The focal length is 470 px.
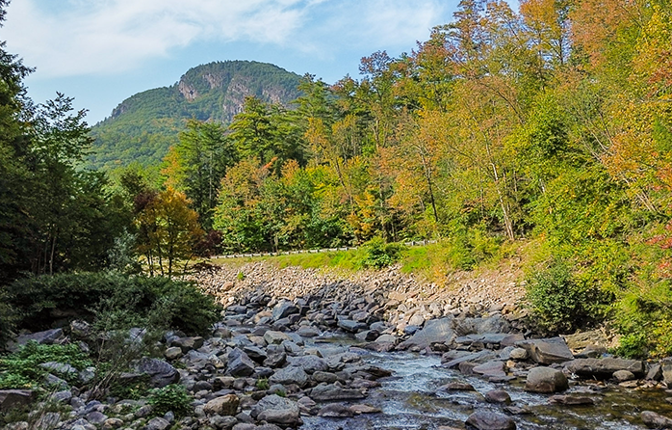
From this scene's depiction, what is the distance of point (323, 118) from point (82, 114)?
1412 inches

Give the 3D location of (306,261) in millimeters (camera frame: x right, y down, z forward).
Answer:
(-2261, 3583, 35714)

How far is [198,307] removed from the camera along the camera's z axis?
43.7 feet

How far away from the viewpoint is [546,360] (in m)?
11.9

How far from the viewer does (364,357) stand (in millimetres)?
14404

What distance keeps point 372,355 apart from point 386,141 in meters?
24.7

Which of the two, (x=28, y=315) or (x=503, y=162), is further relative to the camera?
(x=503, y=162)

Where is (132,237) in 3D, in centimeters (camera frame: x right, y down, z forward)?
(-673, 75, 1532)

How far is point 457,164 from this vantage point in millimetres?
26015

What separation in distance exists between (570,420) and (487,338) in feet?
23.6

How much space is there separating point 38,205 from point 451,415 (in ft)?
43.3

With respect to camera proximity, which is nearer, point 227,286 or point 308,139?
point 227,286

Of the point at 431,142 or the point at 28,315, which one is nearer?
the point at 28,315

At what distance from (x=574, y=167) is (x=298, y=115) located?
1758 inches

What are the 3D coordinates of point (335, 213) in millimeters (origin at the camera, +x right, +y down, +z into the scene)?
(-50, -123, 39507)

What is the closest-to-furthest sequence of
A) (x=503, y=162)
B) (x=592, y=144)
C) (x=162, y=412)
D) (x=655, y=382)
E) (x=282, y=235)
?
(x=162, y=412)
(x=655, y=382)
(x=592, y=144)
(x=503, y=162)
(x=282, y=235)

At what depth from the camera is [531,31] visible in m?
24.8

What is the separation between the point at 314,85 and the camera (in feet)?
173

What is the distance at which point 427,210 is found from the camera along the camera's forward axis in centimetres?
3011

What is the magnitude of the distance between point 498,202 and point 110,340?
20.7 m

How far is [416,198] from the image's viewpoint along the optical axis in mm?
30835

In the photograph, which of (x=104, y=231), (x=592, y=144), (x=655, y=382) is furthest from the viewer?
(x=104, y=231)

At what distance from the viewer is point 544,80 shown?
24.7m
